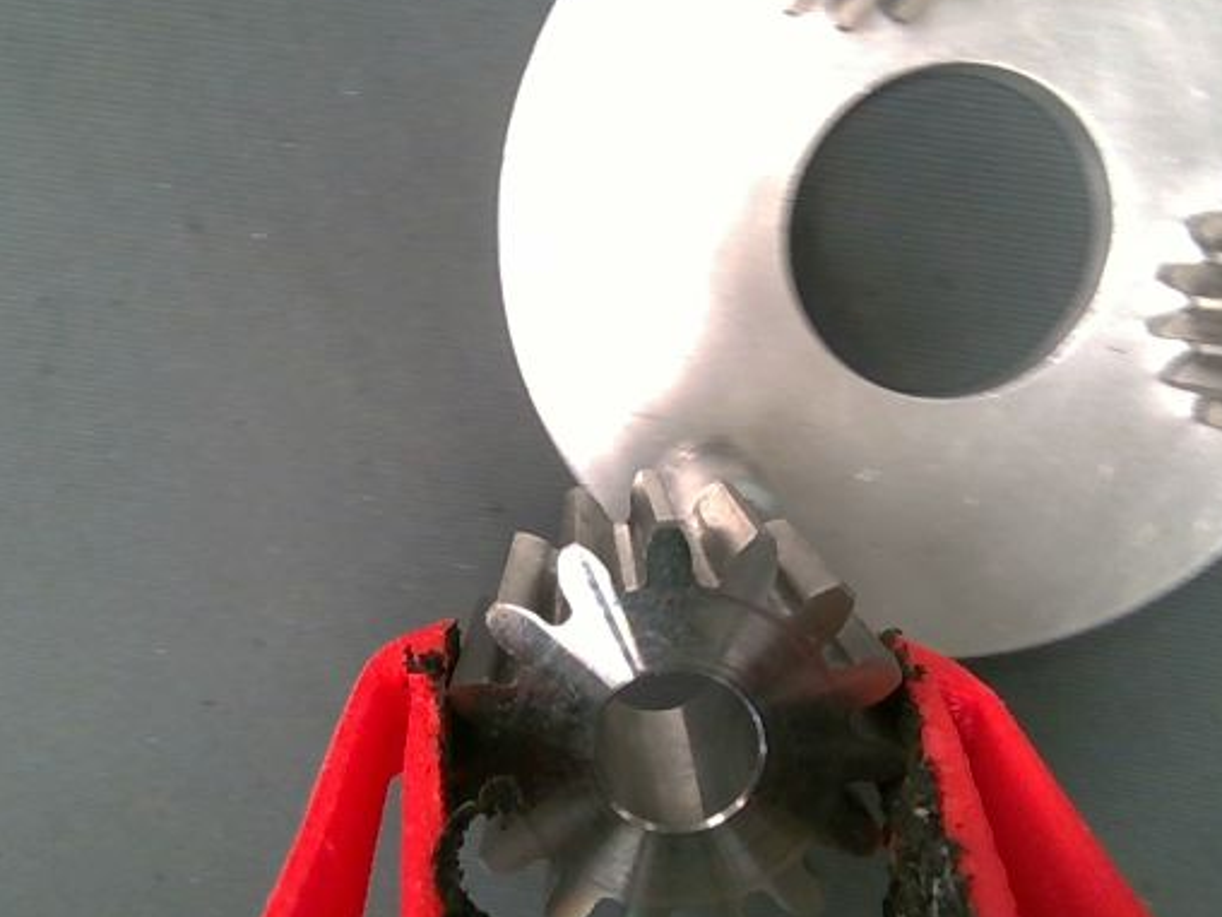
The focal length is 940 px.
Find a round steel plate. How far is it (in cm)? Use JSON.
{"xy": [751, 328], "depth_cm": 15.4}
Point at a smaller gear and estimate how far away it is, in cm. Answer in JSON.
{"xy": [667, 730], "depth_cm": 8.3}
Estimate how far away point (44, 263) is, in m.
0.159
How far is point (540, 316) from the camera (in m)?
0.155
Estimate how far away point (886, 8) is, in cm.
14.3
